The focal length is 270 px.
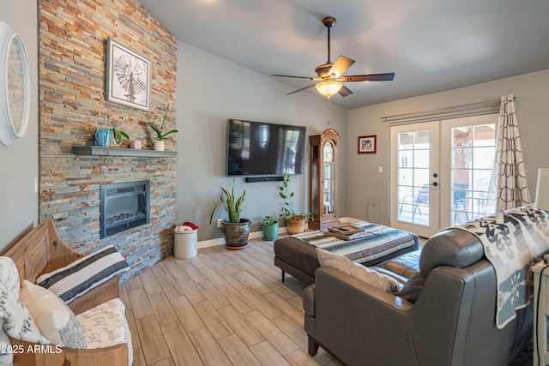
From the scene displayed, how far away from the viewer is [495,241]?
4.25 ft

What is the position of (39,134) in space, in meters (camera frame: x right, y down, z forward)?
(-1.90, -0.39, 2.17)

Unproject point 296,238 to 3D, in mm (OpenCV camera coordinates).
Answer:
(240, 612, 2947)

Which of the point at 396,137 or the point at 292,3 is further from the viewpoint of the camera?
the point at 396,137

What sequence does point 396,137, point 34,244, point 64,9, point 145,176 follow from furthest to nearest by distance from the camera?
point 396,137
point 145,176
point 64,9
point 34,244

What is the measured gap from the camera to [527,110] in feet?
11.4

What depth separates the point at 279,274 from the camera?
322cm

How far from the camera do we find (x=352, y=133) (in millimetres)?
5812

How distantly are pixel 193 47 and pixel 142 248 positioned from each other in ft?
9.48

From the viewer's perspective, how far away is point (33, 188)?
2.04m

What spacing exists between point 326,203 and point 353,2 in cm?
343

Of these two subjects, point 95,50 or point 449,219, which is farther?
point 449,219

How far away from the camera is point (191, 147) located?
157 inches

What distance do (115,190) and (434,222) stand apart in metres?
4.80

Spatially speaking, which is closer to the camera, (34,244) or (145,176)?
(34,244)

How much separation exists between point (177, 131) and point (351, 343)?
3.01 metres

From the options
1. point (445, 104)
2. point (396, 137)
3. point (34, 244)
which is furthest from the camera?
point (396, 137)

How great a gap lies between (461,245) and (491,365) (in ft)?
2.44

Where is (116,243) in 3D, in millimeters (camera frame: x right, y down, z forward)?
(-1711, 658, 2902)

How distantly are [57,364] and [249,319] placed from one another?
153cm

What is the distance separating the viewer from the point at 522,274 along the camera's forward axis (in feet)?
4.73

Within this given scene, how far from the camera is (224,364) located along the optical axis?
70.8 inches

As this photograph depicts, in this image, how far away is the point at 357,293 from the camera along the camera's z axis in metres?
1.47
